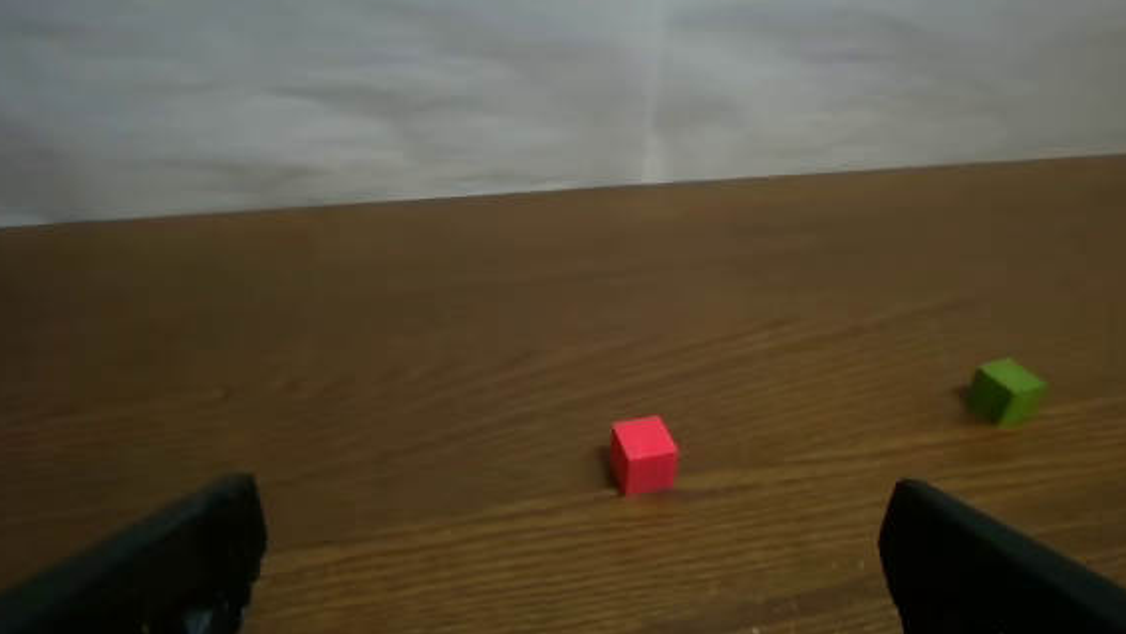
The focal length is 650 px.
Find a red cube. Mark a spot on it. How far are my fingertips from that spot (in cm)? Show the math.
Where the fingertips would meet: at (565, 518), depth ~ 9.6 cm
Red cube: at (642, 456), depth ~ 31.0 cm
Forward = object depth - fingertip depth = 31.0 - 9.6 = 21.4 cm
Right of the fingertips ~ 3.8 cm
Down from the fingertips ~ 4.9 cm
Straight-line distance = sqrt(forward**2 + right**2 + down**2) = sqrt(21.4**2 + 3.8**2 + 4.9**2) = 22.3 cm
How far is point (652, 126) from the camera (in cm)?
65.3
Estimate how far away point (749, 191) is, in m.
0.659
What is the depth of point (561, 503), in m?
0.314
